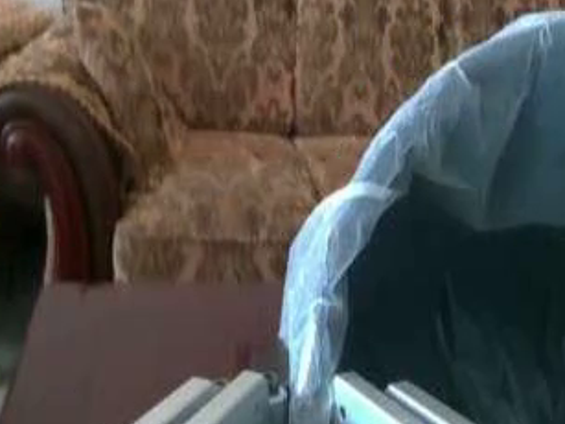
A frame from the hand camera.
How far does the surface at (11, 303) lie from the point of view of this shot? Roughly 186.5 centimetres.
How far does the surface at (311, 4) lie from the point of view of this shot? Roughly 200.4 centimetres.
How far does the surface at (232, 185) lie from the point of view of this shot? Roughly 155.7 centimetres.
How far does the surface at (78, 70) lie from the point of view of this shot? Roughly 147.7 centimetres.
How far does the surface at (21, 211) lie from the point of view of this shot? Roughly 143.1 centimetres.
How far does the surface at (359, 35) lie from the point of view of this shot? Roughly 202.9 centimetres.
